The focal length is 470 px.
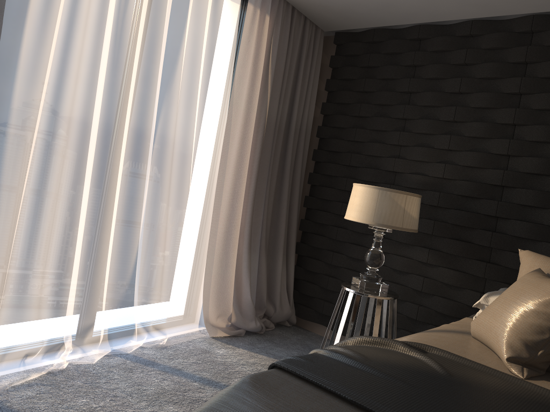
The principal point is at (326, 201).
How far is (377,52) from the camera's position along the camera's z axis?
372cm

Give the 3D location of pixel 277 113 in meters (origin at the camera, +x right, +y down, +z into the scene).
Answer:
(-0.38, -0.68, 3.63)

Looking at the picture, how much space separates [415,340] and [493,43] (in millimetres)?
2097

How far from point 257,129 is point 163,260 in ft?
3.72

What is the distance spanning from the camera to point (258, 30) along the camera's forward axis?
11.0 feet

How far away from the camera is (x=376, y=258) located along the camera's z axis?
114 inches

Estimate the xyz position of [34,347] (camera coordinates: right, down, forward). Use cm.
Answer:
(-145, 73, 234)

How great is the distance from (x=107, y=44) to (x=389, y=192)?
1.67m

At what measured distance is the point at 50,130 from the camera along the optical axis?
87.6 inches

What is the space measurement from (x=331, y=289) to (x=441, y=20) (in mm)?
2159

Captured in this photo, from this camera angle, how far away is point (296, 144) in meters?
3.89

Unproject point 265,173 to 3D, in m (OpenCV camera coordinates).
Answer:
(-0.47, -0.21, 3.56)

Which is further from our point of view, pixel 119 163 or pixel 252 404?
pixel 119 163

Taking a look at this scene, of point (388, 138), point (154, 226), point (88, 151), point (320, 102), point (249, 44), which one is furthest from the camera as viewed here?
point (320, 102)

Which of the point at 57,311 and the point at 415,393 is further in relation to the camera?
the point at 57,311

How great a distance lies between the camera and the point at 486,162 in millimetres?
3072

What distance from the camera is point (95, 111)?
234cm

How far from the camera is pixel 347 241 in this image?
369cm

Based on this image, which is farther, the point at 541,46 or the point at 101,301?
the point at 541,46

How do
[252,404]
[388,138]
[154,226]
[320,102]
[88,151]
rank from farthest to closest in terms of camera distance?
[320,102], [388,138], [154,226], [88,151], [252,404]

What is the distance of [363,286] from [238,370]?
35.7 inches

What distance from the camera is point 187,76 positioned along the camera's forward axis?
2892 millimetres

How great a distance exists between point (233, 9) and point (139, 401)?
241cm
